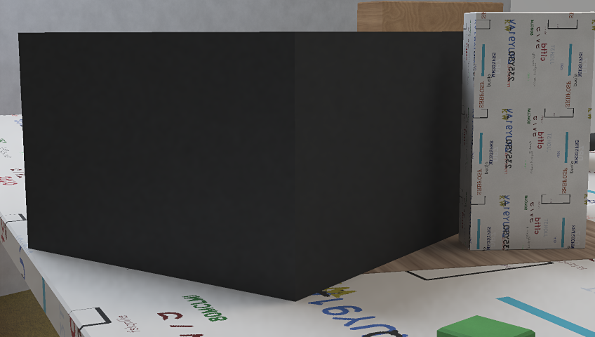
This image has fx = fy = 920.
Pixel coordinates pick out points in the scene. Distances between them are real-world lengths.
I'm wondering how far point (452, 79) is from point (318, 98).
Answer: 0.197 metres.
How far does the box at pixel (525, 130) lie from the point of view of this shot?
Answer: 0.705 metres.
What is the distance between the camera and point (475, 110)?
Answer: 0.701 metres.
